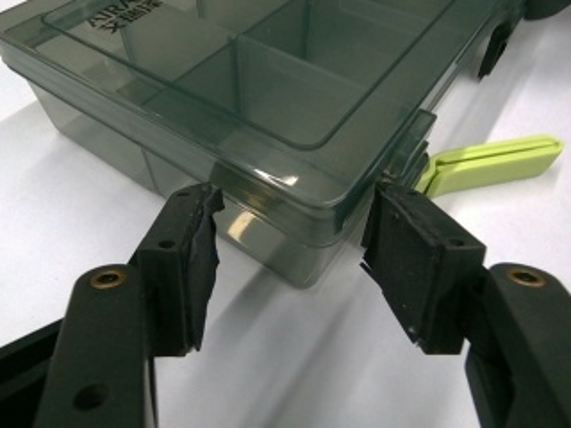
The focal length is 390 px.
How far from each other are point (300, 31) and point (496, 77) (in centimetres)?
10.5

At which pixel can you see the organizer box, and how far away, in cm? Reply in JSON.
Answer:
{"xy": [247, 81], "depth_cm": 10.8}

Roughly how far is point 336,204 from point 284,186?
1.3cm

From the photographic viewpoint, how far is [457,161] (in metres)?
0.14

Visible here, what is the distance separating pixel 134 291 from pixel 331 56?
0.14 meters

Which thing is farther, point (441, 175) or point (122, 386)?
point (441, 175)

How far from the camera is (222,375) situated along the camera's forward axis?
10.8 centimetres

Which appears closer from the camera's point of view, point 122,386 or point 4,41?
point 122,386

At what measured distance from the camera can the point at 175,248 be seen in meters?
0.07

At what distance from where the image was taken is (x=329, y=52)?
0.552 feet

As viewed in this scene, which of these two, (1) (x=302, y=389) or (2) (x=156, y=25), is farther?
(2) (x=156, y=25)

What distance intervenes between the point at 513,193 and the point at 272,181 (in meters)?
0.11

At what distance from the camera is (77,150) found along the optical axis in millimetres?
155

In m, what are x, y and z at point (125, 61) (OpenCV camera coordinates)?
(-0.050, -0.048, 0.119)

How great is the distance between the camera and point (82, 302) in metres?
0.06

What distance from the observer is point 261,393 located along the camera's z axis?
106 mm

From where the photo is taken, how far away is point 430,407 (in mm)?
107

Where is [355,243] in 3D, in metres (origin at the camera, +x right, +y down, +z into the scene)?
(0.024, 0.010, 0.136)
